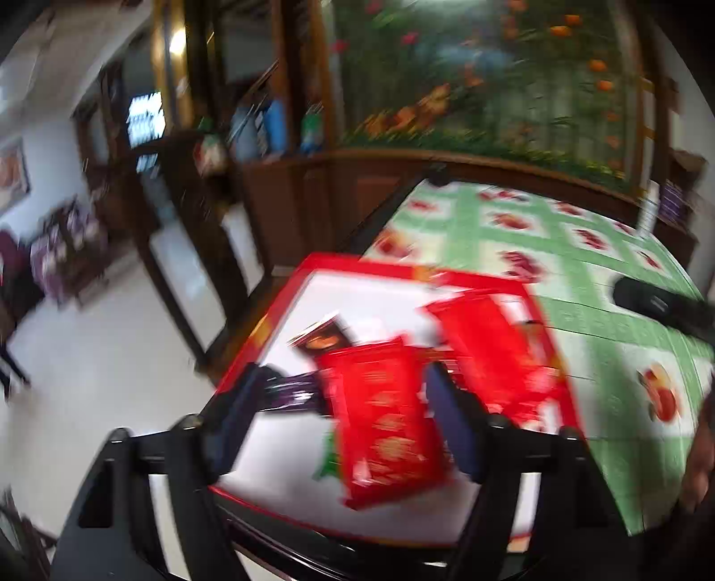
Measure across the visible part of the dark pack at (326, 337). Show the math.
Physical size ≈ 4.1 cm
Edges: (300, 351), (345, 328)
Size in pixels = √((345 − 300)² + (351 − 328)²) = 51 px
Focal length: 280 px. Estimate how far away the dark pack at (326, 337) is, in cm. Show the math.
Depth = focal length × physical size ÷ size in pixels = 280 × 4.1 ÷ 51 = 22.5 cm
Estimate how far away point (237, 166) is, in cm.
65.0
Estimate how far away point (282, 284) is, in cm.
81.1
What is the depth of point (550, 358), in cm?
19.0
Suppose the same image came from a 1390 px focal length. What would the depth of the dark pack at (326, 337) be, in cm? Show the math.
Depth = focal length × physical size ÷ size in pixels = 1390 × 4.1 ÷ 51 = 111.7 cm
